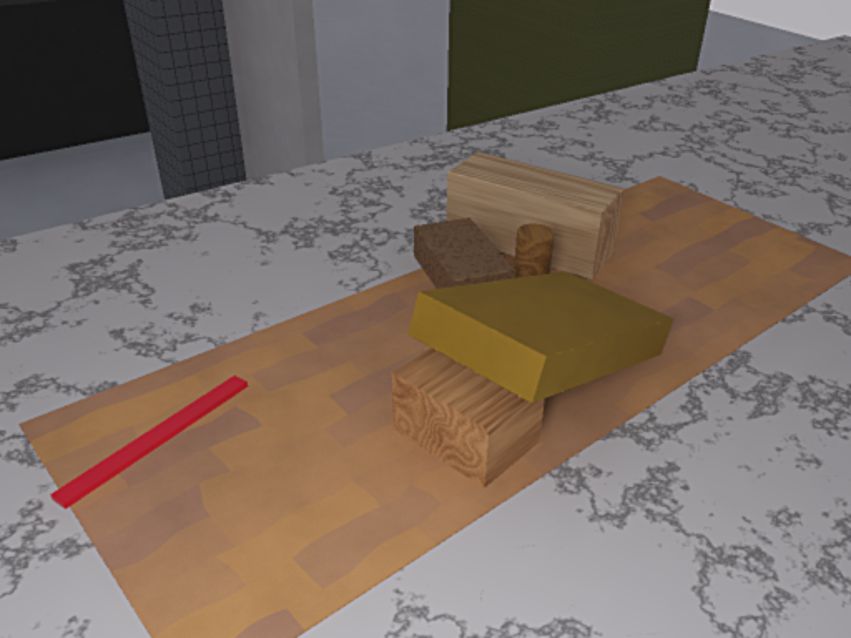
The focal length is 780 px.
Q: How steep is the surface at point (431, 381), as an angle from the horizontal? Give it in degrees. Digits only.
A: 0
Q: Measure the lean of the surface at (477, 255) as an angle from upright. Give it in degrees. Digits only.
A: 90
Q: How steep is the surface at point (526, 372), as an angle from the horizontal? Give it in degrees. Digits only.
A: 72
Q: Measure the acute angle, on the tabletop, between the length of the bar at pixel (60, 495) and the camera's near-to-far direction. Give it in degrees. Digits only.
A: 36
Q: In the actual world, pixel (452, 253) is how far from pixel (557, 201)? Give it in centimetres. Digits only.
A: 10
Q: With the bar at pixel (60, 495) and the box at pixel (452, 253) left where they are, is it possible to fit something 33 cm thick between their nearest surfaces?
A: nope
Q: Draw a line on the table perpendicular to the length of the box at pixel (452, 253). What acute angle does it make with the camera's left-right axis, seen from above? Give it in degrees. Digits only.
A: 20
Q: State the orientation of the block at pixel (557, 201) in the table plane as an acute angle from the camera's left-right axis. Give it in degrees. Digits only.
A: 31
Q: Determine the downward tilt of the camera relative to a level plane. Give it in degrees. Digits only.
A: 34
